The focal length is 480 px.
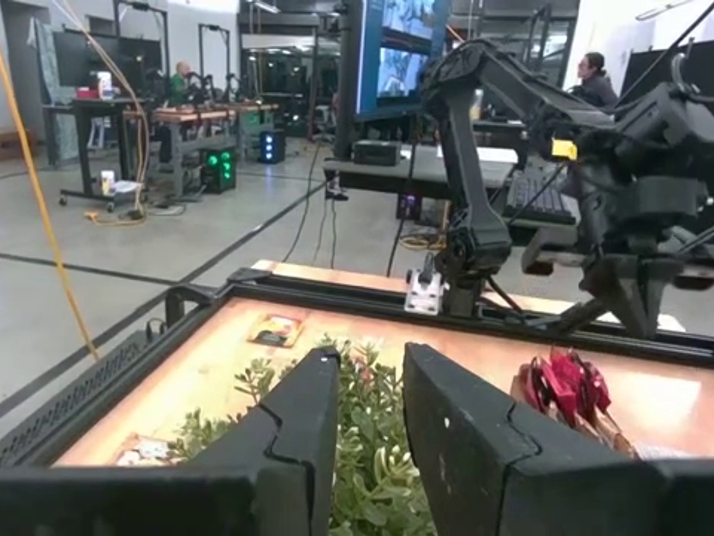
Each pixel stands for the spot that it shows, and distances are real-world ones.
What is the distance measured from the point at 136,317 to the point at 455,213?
220.8 cm

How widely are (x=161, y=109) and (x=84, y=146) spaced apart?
2.651 ft

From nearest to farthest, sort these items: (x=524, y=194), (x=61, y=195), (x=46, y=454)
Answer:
(x=46, y=454)
(x=524, y=194)
(x=61, y=195)

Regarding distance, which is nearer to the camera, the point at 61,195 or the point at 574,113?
the point at 574,113

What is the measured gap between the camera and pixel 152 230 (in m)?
3.782

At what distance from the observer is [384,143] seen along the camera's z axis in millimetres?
1271

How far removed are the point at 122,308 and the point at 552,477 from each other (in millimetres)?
2805

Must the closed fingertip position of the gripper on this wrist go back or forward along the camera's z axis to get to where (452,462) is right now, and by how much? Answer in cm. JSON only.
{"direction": "back", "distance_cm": 3.4}

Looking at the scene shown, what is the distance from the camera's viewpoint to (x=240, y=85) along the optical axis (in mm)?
5438

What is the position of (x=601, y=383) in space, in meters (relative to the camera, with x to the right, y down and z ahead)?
(0.227, 0.108, 0.463)

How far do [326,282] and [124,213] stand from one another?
12.758 feet

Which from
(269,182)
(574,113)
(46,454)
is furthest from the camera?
(269,182)

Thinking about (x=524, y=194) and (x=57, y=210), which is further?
(x=57, y=210)

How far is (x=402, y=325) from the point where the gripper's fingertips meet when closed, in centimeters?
63.3

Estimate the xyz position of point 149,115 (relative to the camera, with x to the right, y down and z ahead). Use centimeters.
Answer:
(-198.7, -146.0, 447.0)

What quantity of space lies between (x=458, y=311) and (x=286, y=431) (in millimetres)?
695

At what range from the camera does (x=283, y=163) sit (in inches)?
237.79

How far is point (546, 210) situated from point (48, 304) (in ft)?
8.373

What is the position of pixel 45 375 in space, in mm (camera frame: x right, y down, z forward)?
(-1310, 454, 1914)

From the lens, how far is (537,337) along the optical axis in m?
0.713

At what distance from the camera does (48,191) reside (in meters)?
4.594

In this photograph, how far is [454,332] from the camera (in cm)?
72.8

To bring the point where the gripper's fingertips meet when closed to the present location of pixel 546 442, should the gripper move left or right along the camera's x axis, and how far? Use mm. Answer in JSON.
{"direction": "right", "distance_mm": 22}

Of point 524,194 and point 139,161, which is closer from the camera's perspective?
point 524,194

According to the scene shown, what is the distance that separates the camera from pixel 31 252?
3152mm

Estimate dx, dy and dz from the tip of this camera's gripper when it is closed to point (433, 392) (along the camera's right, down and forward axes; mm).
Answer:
(11, 1, -27)

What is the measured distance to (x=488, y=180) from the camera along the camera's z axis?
1189mm
